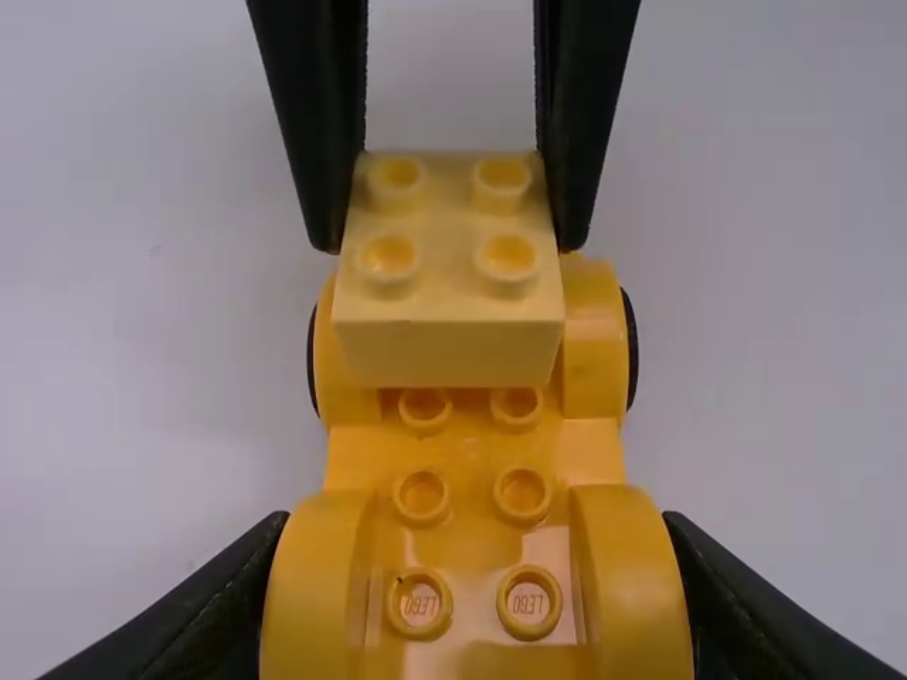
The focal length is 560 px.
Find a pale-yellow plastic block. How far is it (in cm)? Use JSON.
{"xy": [448, 296], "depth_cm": 7.8}
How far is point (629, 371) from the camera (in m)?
0.104
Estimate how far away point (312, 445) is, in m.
0.119
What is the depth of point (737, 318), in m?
0.133
